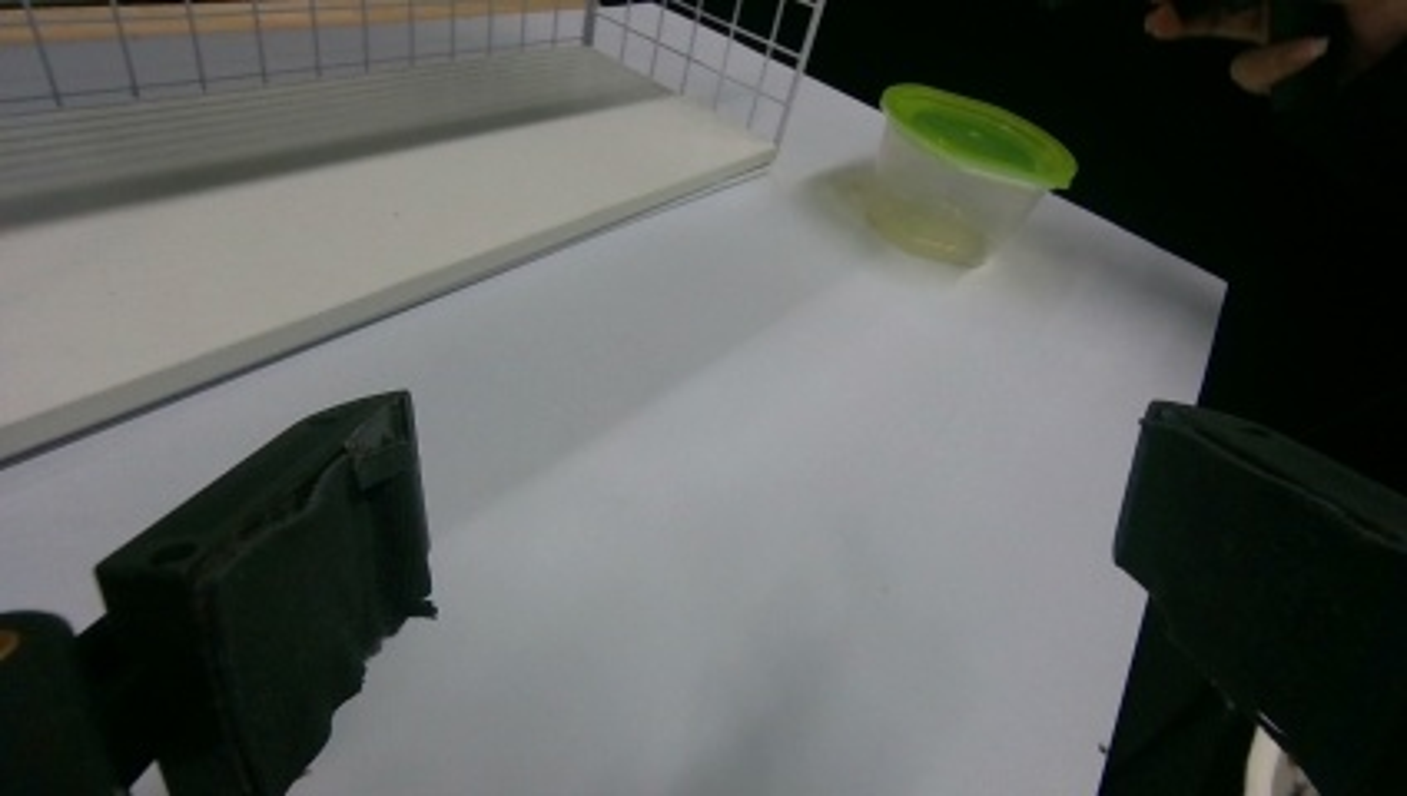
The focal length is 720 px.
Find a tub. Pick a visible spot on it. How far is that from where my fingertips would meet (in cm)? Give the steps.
Where the fingertips would meet: pixel (765, 446), depth ≈ 11.4 cm
Tub: pixel (970, 164), depth ≈ 33.5 cm
Forward = object depth - fingertip depth = 33.5 - 11.4 = 22.1 cm
Right of the fingertips ≈ 11.5 cm
Down from the fingertips ≈ -11.7 cm
Distance = sqrt(forward^2 + right^2 + down^2) = sqrt(22.1^2 + 11.5^2 + (-11.7)^2) = 27.5 cm
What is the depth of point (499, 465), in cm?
21.4
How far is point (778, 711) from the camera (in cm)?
17.7
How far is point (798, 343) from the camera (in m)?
0.297
